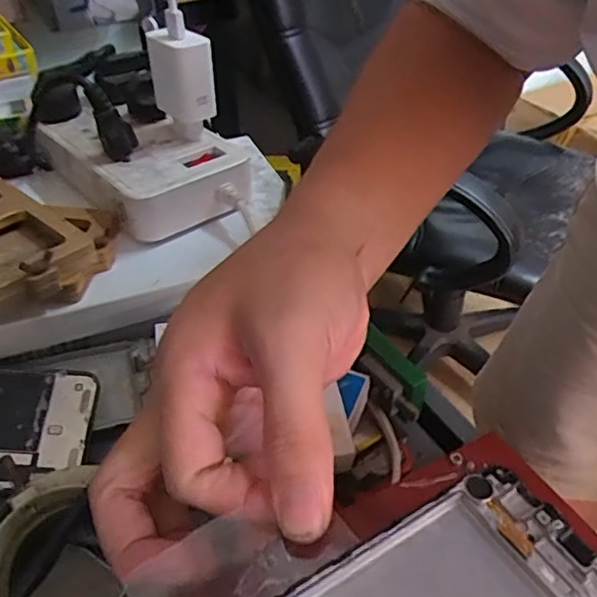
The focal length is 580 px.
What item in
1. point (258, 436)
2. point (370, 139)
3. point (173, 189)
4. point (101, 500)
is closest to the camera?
point (101, 500)

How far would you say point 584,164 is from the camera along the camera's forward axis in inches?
48.21

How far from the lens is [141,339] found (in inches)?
15.64

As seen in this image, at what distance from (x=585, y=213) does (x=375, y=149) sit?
307mm

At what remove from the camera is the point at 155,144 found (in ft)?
1.490

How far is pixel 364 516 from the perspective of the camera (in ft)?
0.835

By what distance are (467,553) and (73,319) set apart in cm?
27.9

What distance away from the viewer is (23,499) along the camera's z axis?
0.274 meters

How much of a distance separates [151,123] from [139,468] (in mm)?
332

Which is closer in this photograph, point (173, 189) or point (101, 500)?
point (101, 500)

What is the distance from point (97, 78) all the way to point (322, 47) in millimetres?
656

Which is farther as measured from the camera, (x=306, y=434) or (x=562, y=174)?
(x=562, y=174)

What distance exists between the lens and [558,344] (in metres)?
0.525

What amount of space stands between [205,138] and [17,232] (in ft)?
0.516

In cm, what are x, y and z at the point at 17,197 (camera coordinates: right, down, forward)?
(-19.7, -7.1, 40.7)

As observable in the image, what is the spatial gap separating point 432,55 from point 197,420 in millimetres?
249

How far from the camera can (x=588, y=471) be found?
0.561 meters

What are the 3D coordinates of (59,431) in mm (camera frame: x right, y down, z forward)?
(-135, 75, 327)

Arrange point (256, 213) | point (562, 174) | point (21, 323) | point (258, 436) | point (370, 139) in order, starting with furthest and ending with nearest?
point (562, 174), point (256, 213), point (21, 323), point (370, 139), point (258, 436)

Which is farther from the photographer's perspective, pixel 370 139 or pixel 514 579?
pixel 370 139

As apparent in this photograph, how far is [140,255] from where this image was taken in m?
0.407

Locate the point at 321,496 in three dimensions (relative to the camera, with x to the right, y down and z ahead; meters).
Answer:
(0.008, 0.067, 0.195)

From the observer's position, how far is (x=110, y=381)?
1.219ft
